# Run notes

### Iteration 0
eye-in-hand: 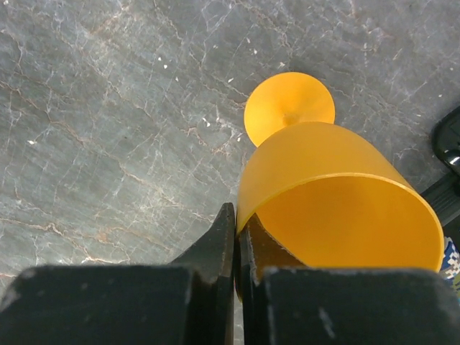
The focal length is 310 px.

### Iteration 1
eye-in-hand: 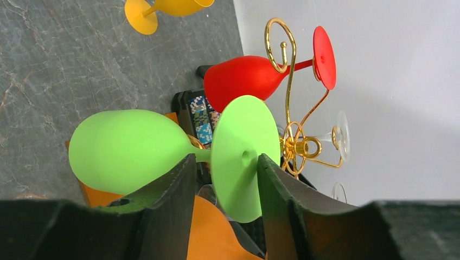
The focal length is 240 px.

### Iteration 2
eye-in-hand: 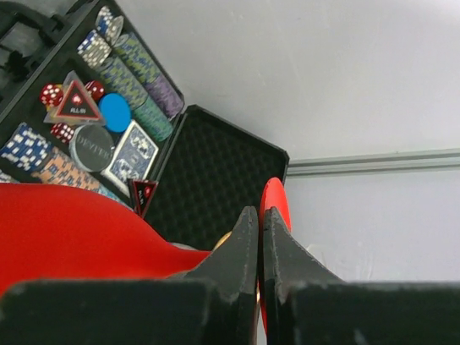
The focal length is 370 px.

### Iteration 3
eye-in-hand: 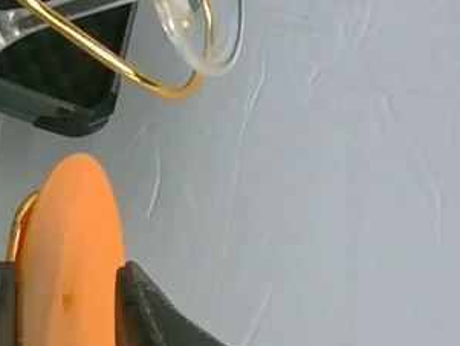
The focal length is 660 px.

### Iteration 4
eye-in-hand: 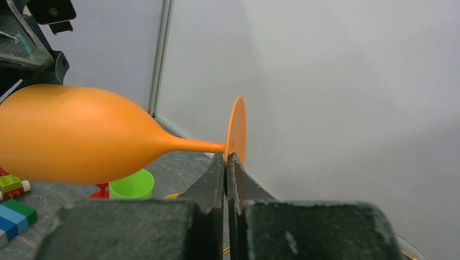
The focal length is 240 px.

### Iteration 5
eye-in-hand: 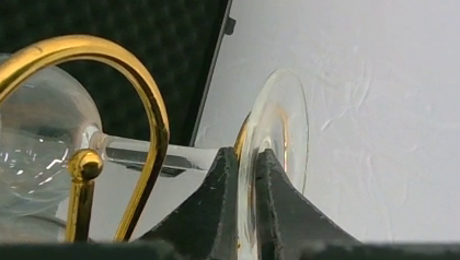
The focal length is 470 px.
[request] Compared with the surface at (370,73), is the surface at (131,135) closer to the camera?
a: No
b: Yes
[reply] b
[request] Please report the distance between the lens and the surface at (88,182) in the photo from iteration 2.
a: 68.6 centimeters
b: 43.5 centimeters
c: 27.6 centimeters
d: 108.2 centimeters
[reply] b
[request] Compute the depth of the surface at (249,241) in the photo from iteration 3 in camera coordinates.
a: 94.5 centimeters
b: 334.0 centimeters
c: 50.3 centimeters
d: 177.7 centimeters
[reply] c
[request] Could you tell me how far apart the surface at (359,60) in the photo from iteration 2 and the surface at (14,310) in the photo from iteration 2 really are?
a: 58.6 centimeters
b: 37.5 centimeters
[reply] a
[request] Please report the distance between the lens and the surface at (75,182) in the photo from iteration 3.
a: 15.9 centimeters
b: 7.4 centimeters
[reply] a
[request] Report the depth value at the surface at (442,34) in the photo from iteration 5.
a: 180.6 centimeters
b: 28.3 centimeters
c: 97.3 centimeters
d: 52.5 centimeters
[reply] d
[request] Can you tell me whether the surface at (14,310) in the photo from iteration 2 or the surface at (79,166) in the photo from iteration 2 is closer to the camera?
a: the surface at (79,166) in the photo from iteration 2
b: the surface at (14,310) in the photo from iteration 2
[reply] b
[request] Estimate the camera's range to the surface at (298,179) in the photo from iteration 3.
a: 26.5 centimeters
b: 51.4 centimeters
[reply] b
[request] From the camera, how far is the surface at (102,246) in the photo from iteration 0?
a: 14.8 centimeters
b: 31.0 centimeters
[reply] b
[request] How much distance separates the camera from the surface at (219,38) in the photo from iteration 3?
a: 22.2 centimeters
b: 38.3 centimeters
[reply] a
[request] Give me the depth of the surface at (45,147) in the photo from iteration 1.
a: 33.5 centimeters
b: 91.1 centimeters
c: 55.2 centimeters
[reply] a
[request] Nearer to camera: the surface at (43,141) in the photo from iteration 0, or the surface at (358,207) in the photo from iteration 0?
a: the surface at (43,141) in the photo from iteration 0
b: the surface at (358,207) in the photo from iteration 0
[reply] b
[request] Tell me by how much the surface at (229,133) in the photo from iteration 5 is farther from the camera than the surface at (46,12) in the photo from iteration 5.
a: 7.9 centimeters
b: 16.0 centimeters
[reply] b
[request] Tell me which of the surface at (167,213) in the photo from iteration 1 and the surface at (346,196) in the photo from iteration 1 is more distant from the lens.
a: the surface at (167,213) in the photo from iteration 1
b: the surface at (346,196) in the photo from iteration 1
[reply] b
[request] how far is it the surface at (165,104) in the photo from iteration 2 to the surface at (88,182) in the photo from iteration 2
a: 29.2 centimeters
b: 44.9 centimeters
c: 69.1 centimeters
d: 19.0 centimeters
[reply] d
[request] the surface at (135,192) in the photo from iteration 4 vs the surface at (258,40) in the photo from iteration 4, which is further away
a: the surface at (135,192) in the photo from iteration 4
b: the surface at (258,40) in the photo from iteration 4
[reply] b
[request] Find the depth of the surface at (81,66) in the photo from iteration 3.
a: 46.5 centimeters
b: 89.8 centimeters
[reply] a
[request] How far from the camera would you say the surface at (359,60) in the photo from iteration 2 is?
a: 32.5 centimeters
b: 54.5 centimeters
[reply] b
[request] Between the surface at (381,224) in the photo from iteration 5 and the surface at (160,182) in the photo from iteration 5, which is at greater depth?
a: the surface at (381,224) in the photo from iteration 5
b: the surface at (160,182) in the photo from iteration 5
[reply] b
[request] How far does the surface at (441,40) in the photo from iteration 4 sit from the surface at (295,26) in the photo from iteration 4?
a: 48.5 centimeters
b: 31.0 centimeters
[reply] b
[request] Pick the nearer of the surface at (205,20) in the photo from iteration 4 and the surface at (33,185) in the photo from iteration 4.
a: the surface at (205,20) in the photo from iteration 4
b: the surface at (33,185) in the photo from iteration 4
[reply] b
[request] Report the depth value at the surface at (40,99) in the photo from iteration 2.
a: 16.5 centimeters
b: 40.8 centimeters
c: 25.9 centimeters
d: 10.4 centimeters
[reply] b
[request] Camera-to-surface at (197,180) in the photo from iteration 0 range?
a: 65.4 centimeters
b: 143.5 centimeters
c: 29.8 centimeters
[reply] c
